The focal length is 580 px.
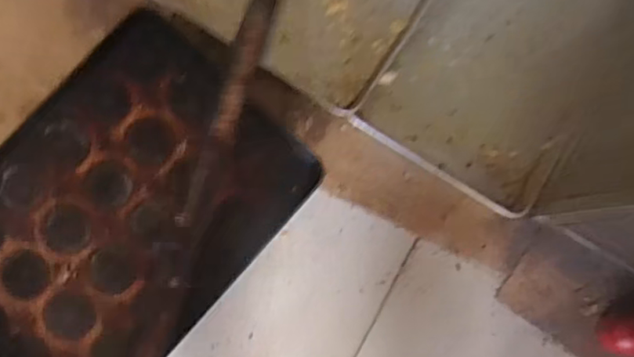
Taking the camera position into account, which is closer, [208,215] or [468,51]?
[208,215]

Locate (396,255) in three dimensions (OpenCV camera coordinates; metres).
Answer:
(0.149, 0.150, 1.127)

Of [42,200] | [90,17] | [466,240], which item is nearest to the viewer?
[42,200]

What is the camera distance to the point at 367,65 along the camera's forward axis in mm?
1115

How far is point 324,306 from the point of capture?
1097mm

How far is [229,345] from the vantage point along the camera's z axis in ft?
3.42

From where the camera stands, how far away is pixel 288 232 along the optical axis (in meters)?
1.10

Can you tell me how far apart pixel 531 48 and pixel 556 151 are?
0.667ft

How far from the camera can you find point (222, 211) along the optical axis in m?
0.88

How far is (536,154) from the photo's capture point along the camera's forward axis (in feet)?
3.85

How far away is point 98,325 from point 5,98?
477mm

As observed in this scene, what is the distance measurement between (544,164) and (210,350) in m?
0.73

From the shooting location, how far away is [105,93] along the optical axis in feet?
2.85

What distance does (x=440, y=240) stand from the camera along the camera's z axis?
1.15 meters

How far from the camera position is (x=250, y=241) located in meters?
0.89

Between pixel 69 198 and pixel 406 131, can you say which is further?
pixel 406 131

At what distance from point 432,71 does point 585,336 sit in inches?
23.45

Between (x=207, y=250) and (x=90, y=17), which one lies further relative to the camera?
(x=90, y=17)

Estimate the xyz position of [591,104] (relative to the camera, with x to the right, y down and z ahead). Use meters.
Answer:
(0.494, -0.130, 1.132)

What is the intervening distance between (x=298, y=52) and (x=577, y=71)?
507mm

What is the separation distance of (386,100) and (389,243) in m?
0.27

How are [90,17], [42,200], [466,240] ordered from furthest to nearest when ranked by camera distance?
[466,240] → [90,17] → [42,200]

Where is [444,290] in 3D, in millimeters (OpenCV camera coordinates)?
(244, 220, 1139)
